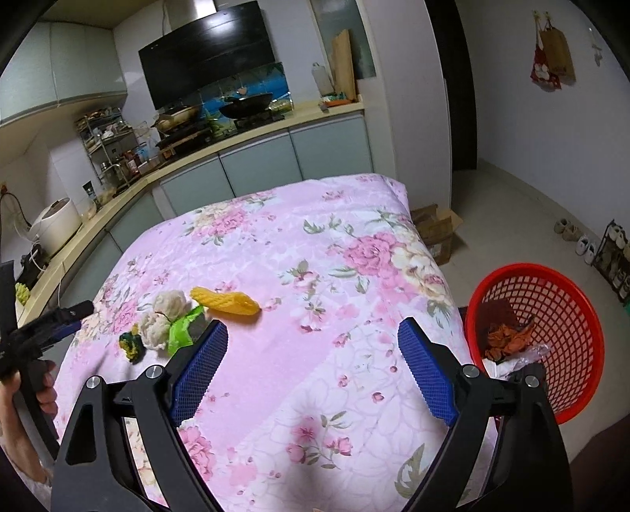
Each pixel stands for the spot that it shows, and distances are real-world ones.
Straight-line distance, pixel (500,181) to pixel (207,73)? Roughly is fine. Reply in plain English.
Between pixel (500,181) and pixel (207,73), the distance is 243cm.
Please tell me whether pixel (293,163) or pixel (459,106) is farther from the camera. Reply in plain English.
Comparing pixel (293,163) with pixel (459,106), the object at greater depth is pixel (459,106).
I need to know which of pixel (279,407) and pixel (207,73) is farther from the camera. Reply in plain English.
Checking pixel (279,407) against pixel (207,73), the farther from the camera turns out to be pixel (207,73).
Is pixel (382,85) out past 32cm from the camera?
Yes.
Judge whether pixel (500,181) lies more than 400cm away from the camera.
No.
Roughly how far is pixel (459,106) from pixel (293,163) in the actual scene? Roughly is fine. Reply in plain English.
Measured point to point, pixel (459,106) and pixel (293,163) are 168cm apart.
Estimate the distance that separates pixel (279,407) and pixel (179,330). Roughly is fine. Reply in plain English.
As the crow flies, pixel (279,407) to pixel (179,330) is 14cm.
